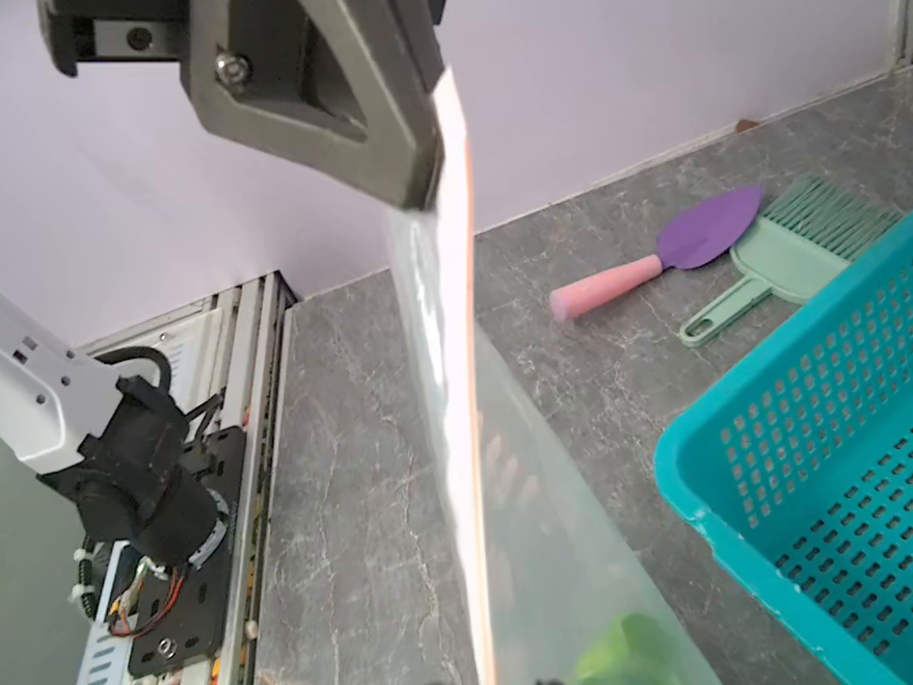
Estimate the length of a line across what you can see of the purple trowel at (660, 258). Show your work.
Actual size ≈ 20.8 cm
Edges: (561, 319), (762, 197)
Apparent size = √((762 - 561)² + (319 - 197)²) = 235 px
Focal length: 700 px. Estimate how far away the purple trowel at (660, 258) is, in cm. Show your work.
Depth = focal length × actual size / apparent size = 700 × 20.8 / 235 = 62.0 cm
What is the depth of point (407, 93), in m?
0.117
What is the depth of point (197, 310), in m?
0.800
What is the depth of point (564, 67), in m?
0.677
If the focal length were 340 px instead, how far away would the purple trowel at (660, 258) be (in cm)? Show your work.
Depth = focal length × actual size / apparent size = 340 × 20.8 / 235 = 30.1 cm
